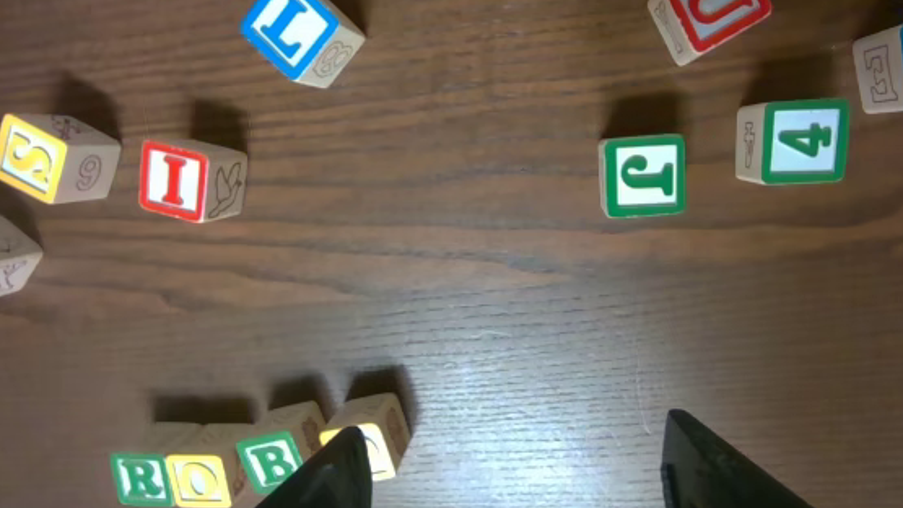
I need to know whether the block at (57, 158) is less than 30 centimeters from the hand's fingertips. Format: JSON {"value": true}
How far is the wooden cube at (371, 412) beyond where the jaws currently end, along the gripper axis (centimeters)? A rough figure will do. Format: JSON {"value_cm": 13}
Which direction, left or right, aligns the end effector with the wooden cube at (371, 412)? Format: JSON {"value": "left"}
